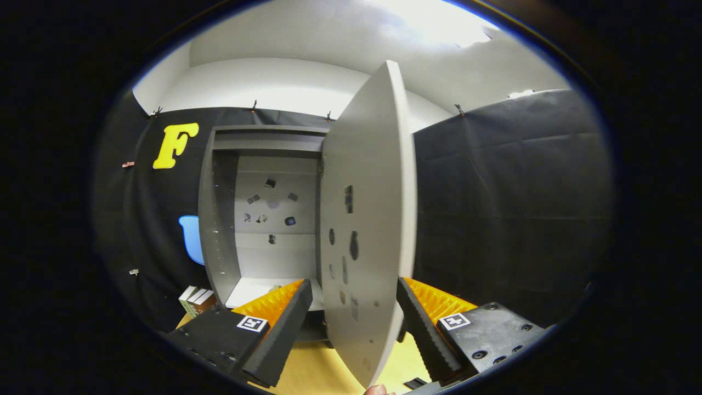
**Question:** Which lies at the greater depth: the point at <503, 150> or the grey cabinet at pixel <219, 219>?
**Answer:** The point at <503, 150>

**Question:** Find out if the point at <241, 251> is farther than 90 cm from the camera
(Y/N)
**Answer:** N

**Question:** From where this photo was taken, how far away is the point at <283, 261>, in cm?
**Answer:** 69.5 cm

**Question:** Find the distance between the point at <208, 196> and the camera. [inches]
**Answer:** 15.5 in

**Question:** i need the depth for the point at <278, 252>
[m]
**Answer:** 0.688 m

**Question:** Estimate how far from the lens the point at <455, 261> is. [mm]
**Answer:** 860 mm

